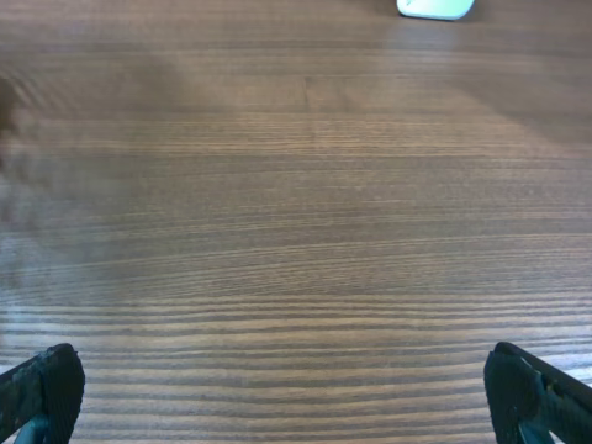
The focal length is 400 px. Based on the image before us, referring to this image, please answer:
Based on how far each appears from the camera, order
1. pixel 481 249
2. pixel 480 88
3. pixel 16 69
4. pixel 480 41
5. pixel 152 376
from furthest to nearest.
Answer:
pixel 480 41, pixel 480 88, pixel 16 69, pixel 481 249, pixel 152 376

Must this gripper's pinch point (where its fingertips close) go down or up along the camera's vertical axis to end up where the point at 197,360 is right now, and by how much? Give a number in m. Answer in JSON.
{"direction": "down", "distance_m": 0.044}

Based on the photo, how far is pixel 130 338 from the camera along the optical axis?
0.224 meters

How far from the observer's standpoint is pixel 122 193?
0.918 ft

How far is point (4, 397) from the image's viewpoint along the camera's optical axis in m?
0.069

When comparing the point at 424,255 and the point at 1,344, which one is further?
the point at 424,255

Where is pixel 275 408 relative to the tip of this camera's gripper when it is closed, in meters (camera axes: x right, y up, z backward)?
(-0.008, -0.066, -0.118)

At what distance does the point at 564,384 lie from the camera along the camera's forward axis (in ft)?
0.237

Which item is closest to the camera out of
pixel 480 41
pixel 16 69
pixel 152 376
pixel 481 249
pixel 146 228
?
pixel 152 376

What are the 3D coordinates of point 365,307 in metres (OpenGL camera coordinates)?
(0.043, -0.054, -0.252)

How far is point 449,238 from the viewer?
289mm

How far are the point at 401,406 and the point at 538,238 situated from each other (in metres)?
0.170

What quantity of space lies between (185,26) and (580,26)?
0.476m

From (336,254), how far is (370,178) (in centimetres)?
7.8

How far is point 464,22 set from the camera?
47.1cm

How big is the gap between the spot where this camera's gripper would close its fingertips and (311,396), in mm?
138

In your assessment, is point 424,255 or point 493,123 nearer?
point 424,255

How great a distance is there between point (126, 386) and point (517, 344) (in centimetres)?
23.2

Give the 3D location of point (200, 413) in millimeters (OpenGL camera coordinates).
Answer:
(-50, -100, -207)

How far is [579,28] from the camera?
1.617 feet

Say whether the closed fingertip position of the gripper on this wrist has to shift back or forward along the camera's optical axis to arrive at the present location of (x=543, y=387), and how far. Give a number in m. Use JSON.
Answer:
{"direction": "back", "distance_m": 0.020}

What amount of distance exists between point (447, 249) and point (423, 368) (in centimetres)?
8.9

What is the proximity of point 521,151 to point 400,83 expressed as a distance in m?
0.126

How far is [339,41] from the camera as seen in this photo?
0.419 m

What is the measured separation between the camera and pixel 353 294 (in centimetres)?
25.6

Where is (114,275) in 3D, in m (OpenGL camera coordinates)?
(-0.112, -0.033, -0.244)

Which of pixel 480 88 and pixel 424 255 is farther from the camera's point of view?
pixel 480 88
